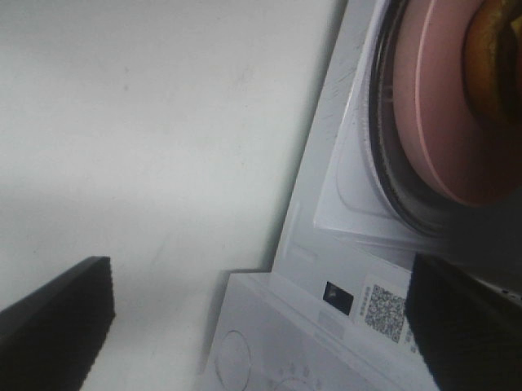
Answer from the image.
The side-to-side move that centers the gripper on the round button at (232, 358) is 16 mm to the left.
Counting only the direction the gripper points, the round button at (232, 358) is ahead of the jaw tips by 106 mm.
Looking down the gripper's axis, the fingertips are behind the pink plate at (468, 163) by 199 mm.
The gripper's vertical error to the round button at (232, 358), expressed in its own frame, is 132 mm down.
Compared with the jaws, the pink plate at (468, 163) is off to the right.
